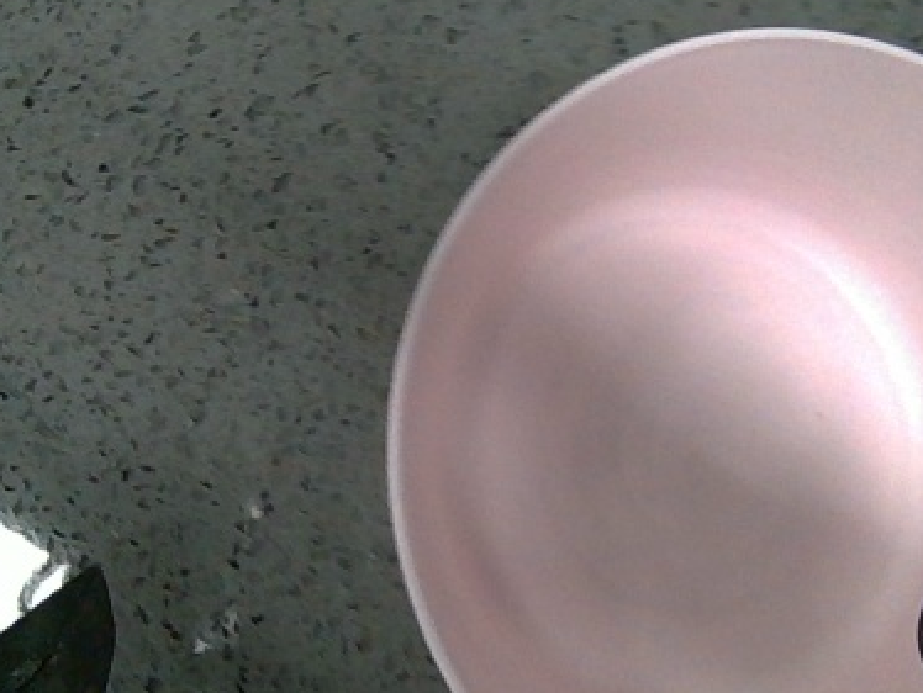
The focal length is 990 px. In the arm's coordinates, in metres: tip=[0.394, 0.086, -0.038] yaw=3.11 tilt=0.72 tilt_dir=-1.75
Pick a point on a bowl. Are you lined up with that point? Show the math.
Bowl: at (788, 487)
Spot straight below the gripper: (455, 588)
Offset right in the picture ≈ 0.066 m
Offset up in the picture ≈ 0.017 m
Picture right, in the arm's axes = (cos(yaw), sin(yaw)) = (cos(3.11), sin(3.11)) = (-1.000, 0.032)
Picture up, in the arm's axes = (-sin(yaw), cos(yaw)) = (-0.032, -1.000)
Move = offset right × picture right + offset up × picture up = 0.066 × (-1.000, 0.032) + 0.017 × (-0.032, -1.000) = (-0.067, -0.015) m
Goal = tip + move = (0.394, 0.086) + (-0.067, -0.015) = (0.327, 0.071) m
Length of the move = √((-0.067)² + (-0.015)²) = 0.069 m
Lined up (within 0.02 m)? 0.069 ≥ 0.02, so no
